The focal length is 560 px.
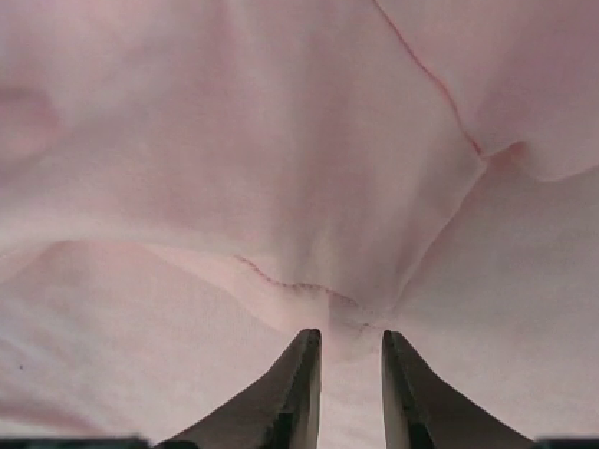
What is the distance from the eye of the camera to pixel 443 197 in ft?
0.45

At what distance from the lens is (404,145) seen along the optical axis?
0.13 meters

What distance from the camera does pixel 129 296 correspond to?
196 mm

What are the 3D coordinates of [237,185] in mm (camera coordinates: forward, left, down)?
(151, 16, -10)

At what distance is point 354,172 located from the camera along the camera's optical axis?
142mm

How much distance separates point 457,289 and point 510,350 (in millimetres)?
24

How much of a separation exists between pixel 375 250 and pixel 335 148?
0.03m

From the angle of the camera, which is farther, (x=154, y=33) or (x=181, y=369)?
(x=181, y=369)

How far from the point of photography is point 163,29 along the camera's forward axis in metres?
0.15

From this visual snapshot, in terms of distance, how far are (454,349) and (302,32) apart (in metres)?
0.09

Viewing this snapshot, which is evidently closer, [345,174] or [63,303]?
[345,174]

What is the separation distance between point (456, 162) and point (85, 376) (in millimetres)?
169

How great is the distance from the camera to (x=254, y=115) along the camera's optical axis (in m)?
0.14

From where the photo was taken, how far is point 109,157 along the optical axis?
0.16 meters

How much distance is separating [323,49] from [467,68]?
0.109ft

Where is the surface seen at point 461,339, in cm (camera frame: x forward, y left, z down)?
(15.3, -4.6, 3.2)

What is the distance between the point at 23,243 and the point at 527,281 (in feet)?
0.47

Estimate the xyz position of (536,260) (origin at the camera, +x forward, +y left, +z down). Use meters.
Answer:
(0.135, -0.059, 0.009)

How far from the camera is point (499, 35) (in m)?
0.12

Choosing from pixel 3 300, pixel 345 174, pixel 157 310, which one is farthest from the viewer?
pixel 3 300

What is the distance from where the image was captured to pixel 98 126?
0.16 m

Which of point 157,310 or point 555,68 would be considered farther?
point 157,310

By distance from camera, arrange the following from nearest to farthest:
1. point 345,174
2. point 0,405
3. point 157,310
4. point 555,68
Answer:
point 555,68 < point 345,174 < point 157,310 < point 0,405
